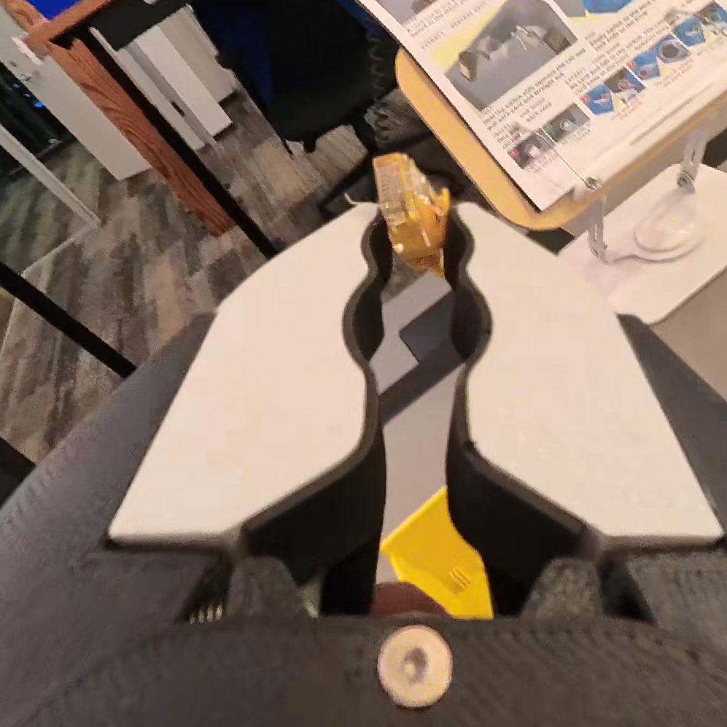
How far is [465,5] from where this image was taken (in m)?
0.518

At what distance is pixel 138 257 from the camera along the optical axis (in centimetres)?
333.2

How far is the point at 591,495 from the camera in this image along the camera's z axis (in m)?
0.068

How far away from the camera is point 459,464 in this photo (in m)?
0.077

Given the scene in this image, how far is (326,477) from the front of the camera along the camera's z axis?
72 mm

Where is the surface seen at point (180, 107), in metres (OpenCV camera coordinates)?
(-1.174, -1.712, 3.729)

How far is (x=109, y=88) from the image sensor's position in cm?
241.1

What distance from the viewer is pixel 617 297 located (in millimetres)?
621

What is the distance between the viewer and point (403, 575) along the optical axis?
1.596 feet

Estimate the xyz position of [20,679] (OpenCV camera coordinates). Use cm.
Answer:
(-2.9, 2.6, 6.1)

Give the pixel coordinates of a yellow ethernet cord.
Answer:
(411, 219)
